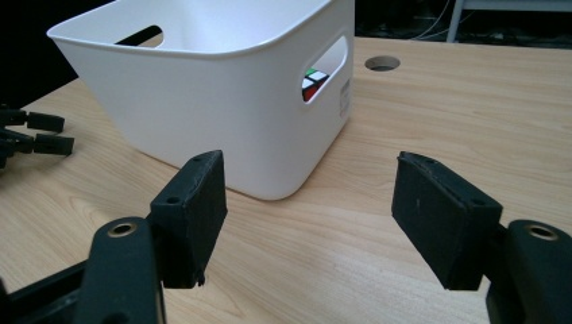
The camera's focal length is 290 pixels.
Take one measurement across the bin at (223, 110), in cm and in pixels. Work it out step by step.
Physical size ≈ 25.3 cm
Edge pixels: (99, 99), (350, 99)
Size in the image = 350 - 99 = 251 px
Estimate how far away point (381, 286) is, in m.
0.204
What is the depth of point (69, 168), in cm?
36.6
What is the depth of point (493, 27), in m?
1.763
